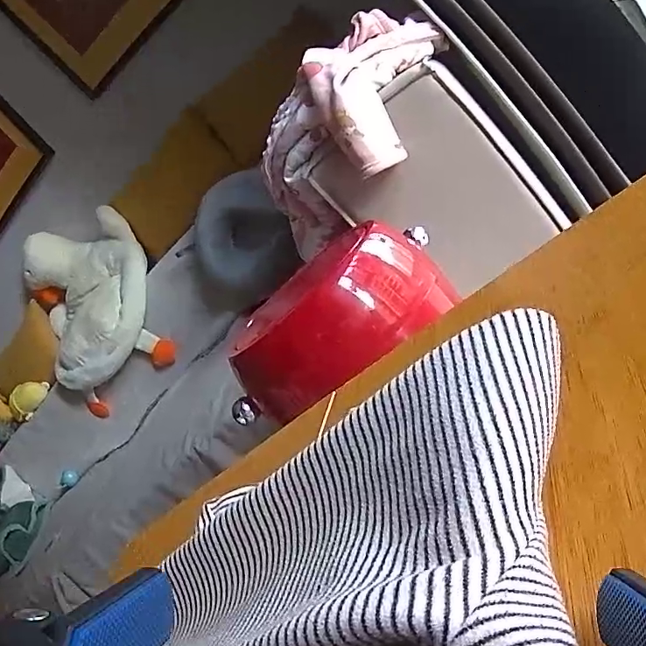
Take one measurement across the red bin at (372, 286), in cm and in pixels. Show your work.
Physical size ≈ 23.9 cm
Opposite edges: (239, 381), (424, 251)
Size in pixels = √((424 - 239)² + (381 - 251)²) = 226 px
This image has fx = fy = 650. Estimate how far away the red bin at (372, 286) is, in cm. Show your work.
Distance = focal length · physical size / size in pixels = 650 · 23.9 / 226 = 68.7 cm
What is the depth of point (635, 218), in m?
0.296
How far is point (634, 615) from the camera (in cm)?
10.9
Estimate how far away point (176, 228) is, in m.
1.660
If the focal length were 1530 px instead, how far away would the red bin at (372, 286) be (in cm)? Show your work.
Distance = focal length · physical size / size in pixels = 1530 · 23.9 / 226 = 161.8 cm
